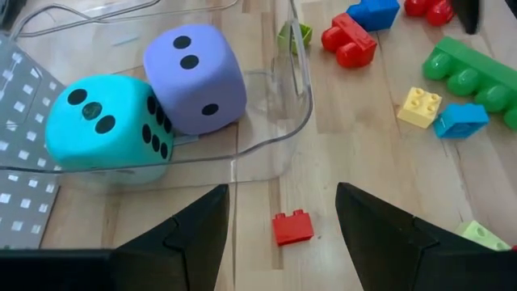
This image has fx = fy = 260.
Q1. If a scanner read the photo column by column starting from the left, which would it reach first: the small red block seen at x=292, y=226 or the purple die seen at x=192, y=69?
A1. the purple die

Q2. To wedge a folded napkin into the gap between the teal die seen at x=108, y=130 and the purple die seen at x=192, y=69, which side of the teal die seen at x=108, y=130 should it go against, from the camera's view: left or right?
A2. right

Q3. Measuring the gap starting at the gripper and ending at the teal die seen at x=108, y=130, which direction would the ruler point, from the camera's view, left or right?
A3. left

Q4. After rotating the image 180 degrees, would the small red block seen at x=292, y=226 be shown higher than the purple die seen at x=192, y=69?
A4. yes

